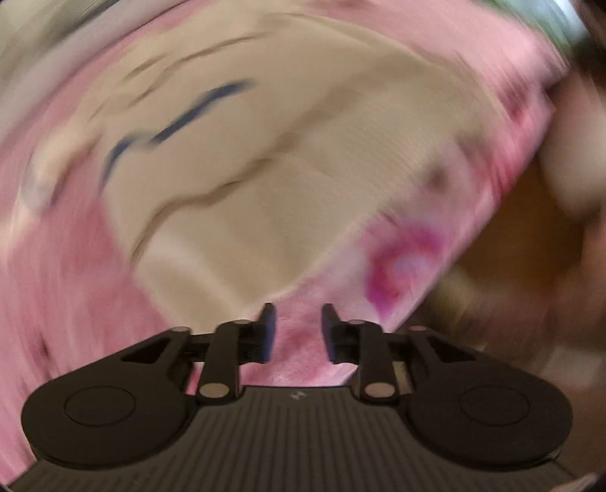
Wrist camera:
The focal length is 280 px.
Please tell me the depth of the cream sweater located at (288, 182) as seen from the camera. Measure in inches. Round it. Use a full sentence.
The depth at the cream sweater located at (288, 182) is 7 inches.
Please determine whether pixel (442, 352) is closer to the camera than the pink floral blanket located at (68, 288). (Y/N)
Y
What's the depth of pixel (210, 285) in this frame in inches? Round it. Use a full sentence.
Measured from the camera, pixel (210, 285) is 6 inches away.
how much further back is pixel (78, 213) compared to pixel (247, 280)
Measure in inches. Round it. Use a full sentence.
The extra depth of pixel (78, 213) over pixel (247, 280) is 2 inches.
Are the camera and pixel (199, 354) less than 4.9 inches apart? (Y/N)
Y
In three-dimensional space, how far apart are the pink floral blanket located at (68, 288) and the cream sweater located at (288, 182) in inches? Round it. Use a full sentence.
The Euclidean distance from the pink floral blanket located at (68, 288) to the cream sweater located at (288, 182) measures 8 inches.
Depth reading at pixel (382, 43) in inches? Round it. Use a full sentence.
From the lens, pixel (382, 43) is about 9 inches away.
